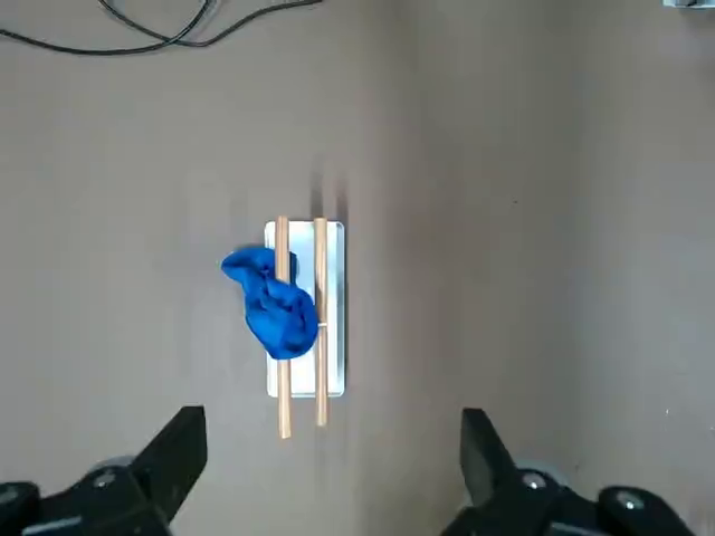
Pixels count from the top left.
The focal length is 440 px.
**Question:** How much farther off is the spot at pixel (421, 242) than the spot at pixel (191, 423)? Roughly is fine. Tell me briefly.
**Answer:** Something like 18 inches.

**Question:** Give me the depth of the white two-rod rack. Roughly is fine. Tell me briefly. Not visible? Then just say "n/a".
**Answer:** I'd say 23 inches.

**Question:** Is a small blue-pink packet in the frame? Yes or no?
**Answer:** No

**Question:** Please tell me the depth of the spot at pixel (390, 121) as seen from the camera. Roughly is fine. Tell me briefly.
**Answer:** The camera is 23 inches from the spot at pixel (390, 121).

